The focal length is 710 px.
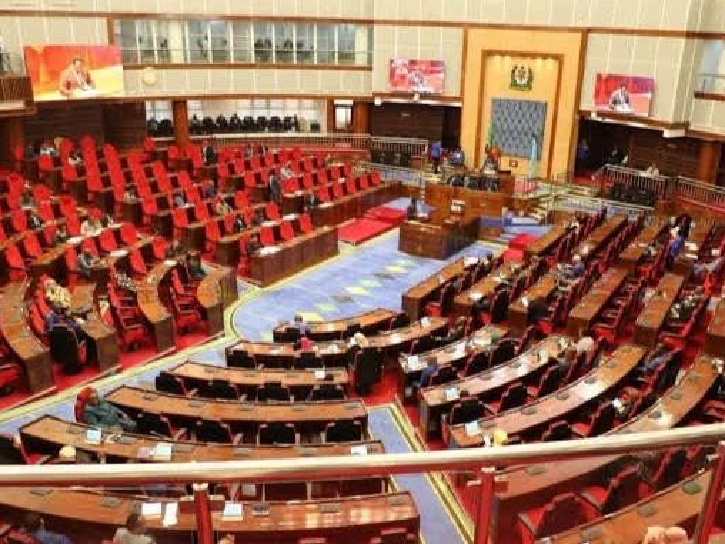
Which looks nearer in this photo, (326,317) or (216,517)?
(216,517)

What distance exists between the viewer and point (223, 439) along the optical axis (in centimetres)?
795

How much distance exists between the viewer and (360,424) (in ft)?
27.0

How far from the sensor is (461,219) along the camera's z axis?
18.0m

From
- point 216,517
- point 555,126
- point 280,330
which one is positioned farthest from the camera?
point 555,126

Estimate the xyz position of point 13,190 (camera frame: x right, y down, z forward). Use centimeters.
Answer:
(-785, -183, 1648)

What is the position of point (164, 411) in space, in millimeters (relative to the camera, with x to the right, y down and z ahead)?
(-2301, 1634, 8443)

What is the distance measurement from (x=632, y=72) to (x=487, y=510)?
20527 mm

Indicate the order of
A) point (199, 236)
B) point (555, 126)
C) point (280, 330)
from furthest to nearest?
1. point (555, 126)
2. point (199, 236)
3. point (280, 330)

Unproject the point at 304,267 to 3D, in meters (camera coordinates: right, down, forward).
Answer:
(-1.28, -0.09, 15.92)

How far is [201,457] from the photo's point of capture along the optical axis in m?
7.25

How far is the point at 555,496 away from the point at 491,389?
585cm

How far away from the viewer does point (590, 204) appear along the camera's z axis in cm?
2046

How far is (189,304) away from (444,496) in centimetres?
1038

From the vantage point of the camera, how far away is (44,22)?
66.6ft

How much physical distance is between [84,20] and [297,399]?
1636 cm

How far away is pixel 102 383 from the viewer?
1073 centimetres

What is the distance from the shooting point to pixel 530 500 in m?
2.76

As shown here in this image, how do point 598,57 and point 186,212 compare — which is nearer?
point 186,212

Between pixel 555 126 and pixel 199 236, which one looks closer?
pixel 199 236

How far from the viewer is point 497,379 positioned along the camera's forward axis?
9.43 meters

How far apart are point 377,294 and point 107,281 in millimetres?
5142

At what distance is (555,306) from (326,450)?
6.16 m
